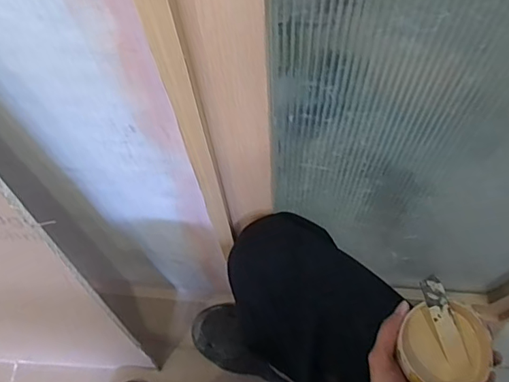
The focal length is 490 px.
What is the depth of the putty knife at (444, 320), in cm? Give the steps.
Edges: (428, 276), (460, 365)
Physical size parallel to the image plane ≈ 9.5 cm
Apparent size = √((460 - 428)² + (365 - 276)²) = 95 px
Distance = focal length × physical size / apparent size = 490 × 9.5 / 95 = 49.0 cm
